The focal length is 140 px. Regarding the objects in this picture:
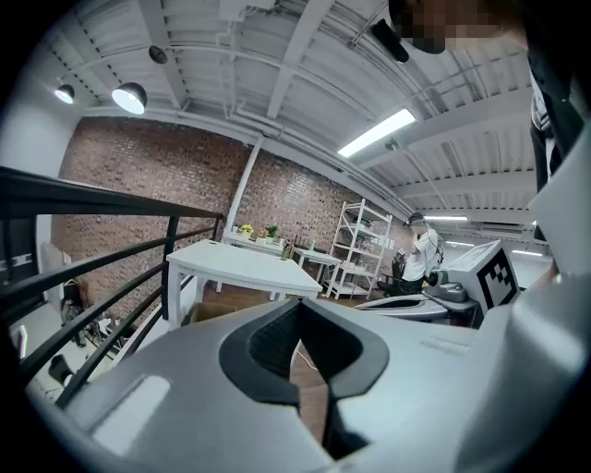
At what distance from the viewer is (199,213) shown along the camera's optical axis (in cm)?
110.3

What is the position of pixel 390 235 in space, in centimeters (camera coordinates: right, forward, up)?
(271.9, 366.6, -3.4)

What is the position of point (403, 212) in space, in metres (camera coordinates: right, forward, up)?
(3.236, 3.666, 0.673)

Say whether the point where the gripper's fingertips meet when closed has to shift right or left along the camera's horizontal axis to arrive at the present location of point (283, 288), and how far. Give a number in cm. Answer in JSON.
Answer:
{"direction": "left", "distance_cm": 7.5}

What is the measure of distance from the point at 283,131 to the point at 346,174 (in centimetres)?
159.0

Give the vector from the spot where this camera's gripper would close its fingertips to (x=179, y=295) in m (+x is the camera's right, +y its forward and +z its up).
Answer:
(-0.605, 0.443, -0.258)

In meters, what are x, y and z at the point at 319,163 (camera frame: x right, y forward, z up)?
(0.443, 2.663, 1.453)

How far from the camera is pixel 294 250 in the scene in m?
2.495

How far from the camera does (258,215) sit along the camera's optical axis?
239.4cm

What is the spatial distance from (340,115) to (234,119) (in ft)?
5.514

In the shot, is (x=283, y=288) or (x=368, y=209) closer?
(x=283, y=288)

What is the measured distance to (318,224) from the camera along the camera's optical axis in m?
2.815

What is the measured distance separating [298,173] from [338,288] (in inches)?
91.49

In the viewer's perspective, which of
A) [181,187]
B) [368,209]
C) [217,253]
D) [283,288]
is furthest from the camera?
[368,209]

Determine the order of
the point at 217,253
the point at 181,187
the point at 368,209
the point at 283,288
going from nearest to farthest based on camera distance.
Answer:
the point at 283,288 < the point at 217,253 < the point at 181,187 < the point at 368,209

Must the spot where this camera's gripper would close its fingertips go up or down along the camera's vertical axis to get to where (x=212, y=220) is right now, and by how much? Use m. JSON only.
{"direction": "up", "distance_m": 0.283}

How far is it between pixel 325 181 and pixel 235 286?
254.7 centimetres

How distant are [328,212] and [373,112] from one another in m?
1.953

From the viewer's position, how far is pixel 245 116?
187.1cm

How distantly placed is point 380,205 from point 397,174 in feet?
3.149

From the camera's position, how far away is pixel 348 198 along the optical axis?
118.85 inches

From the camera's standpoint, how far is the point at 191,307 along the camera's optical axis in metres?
1.073

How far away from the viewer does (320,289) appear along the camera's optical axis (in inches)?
28.00

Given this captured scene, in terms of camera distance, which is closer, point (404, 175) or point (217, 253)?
point (217, 253)

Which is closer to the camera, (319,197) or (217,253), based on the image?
(217,253)

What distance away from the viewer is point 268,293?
1.960m

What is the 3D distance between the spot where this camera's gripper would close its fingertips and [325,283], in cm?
300.5
